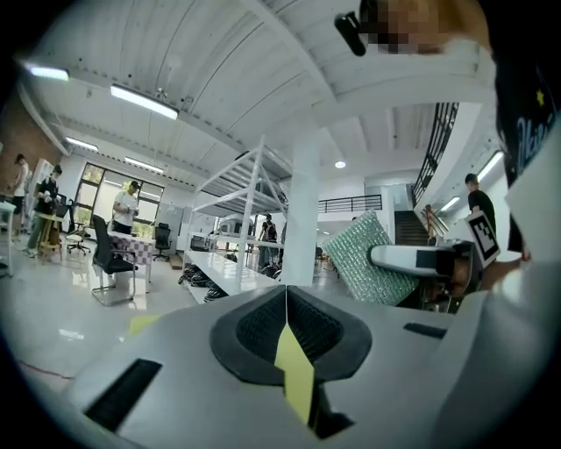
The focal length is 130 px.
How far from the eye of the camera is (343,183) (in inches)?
285.74

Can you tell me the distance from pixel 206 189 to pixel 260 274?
6.559 feet

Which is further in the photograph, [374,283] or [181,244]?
[181,244]

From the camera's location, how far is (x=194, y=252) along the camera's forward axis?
227.2 centimetres

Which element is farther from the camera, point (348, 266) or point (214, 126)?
point (214, 126)

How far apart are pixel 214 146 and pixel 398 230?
7.696 meters

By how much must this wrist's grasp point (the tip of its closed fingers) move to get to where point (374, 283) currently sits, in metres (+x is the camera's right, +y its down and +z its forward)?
(0.104, 0.022, 0.024)

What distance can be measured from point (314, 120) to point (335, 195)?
630.8 centimetres

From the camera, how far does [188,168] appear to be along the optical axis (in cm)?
341.8

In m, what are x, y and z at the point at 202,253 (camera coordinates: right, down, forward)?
(-1.570, 0.608, 2.284)

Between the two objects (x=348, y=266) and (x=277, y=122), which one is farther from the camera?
(x=277, y=122)

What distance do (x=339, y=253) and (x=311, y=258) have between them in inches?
46.52

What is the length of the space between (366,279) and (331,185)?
8.237 meters

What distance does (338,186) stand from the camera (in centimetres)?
732.6

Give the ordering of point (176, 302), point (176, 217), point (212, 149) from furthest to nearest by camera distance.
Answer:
point (176, 217), point (212, 149), point (176, 302)

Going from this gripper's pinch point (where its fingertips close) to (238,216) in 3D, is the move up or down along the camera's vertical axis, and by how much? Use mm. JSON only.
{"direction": "up", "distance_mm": 120}

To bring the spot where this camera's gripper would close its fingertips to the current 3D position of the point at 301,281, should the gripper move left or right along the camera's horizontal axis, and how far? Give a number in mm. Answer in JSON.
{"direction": "right", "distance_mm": 158}

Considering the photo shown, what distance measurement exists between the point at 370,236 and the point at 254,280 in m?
1.398

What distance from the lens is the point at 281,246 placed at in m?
1.324

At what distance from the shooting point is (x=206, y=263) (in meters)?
1.673

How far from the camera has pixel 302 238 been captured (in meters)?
1.224

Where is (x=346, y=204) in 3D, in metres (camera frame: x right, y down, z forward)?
(3.616, -1.014, 7.071)

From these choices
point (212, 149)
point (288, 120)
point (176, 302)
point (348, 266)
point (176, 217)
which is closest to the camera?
point (348, 266)

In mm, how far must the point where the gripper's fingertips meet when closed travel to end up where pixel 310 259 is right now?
1231

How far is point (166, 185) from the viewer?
13.651 feet

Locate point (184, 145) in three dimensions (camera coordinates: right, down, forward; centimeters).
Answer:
(-241.2, -189.5, 250.6)

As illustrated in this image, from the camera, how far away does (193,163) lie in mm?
3356
